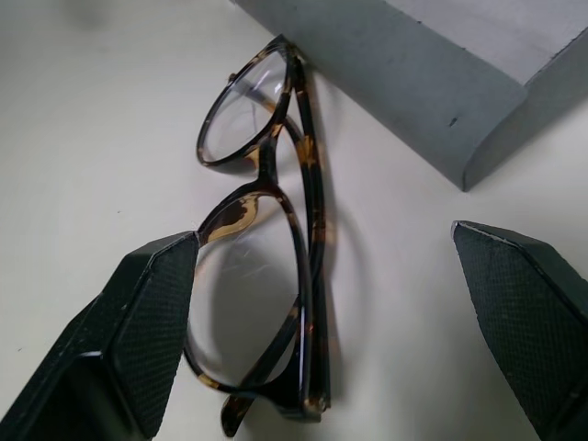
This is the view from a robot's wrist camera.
Between pixel (x=435, y=357) and pixel (x=236, y=288), what's closest to the camera? pixel (x=435, y=357)
From the camera's point of view, is pixel (x=152, y=302) more than 40 mm away? yes
Tell me if pixel (x=275, y=188) is nearer to the camera than 50 mm. no
Could you work out the distance between pixel (x=275, y=188) and pixel (x=321, y=222)? 19 mm
